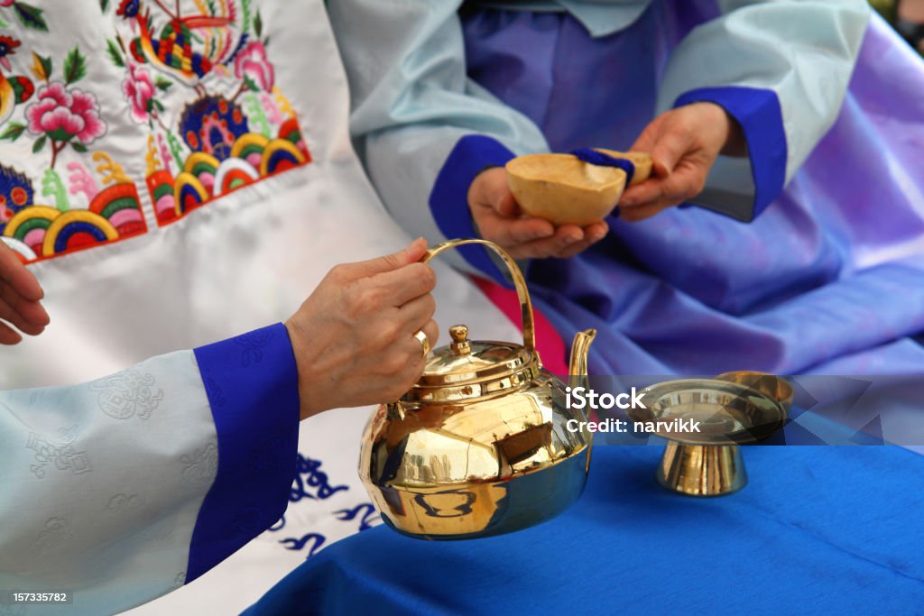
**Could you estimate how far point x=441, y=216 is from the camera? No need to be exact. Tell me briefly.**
I'd say 155 centimeters.

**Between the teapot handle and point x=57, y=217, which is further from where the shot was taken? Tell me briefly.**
It would be point x=57, y=217.

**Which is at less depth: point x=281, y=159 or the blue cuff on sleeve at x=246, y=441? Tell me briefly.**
The blue cuff on sleeve at x=246, y=441 is closer to the camera.

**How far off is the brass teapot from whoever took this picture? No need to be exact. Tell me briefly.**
The camera is 100 centimeters from the brass teapot.

